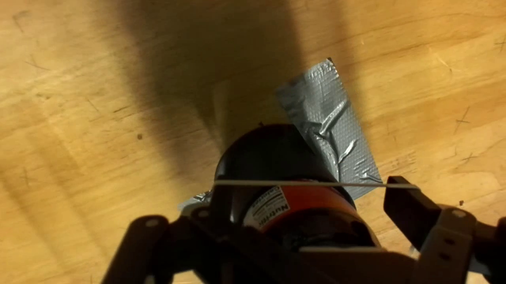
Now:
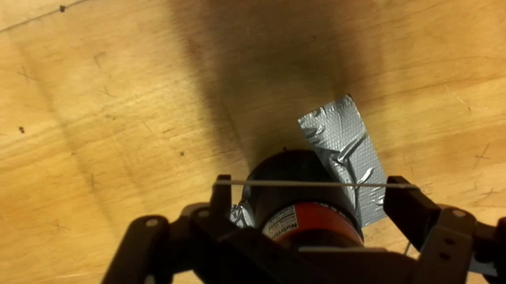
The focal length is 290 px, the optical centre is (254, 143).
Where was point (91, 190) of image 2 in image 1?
[26, 189]
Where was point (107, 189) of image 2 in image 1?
[47, 187]
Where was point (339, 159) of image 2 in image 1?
[321, 132]
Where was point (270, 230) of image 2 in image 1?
[255, 217]
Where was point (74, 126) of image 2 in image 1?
out of view
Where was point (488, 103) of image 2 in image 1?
[468, 64]
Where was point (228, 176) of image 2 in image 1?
on the gripper
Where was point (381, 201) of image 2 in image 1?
[364, 176]
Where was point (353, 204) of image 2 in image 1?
[337, 180]
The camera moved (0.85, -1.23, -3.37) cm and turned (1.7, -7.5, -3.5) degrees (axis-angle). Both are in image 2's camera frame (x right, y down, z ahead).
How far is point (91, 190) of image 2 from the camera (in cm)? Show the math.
Match in image 1: (26, 189)
Lens distortion: small
Without the rotation = (26, 189) rotated by (-1.7, 7.5, 3.5) degrees = (79, 182)
Shift in x = 79 - 91 = -12 px
Pixels from centre = 79 - 254 = -175 px
Depth = (focal length · move right - pixels from centre · move ahead) / shift = (290 · 0.85 - (-175) · (-3.37)) / (-12) = (246.5 - 589.75) / (-12) = -343.25 / (-12) = 28.6 cm
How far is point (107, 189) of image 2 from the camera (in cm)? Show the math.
Match in image 1: (47, 187)
Lens distortion: small
Without the rotation = (47, 187) rotated by (-1.7, 7.5, 3.5) degrees = (97, 181)
Shift in x = 97 - 107 = -10 px
Pixels from centre = 97 - 254 = -157 px
Depth = (focal length · move right - pixels from centre · move ahead) / shift = (290 · 0.85 - (-157) · (-3.37)) / (-10) = (246.5 - 529.09) / (-10) = -282.59 / (-10) = 28.3 cm
